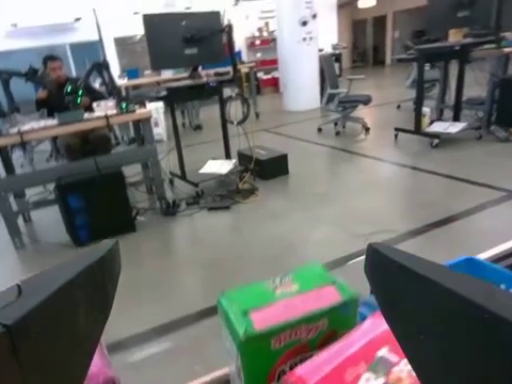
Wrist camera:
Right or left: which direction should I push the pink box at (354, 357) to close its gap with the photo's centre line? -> left
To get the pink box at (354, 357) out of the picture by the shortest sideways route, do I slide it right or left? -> right
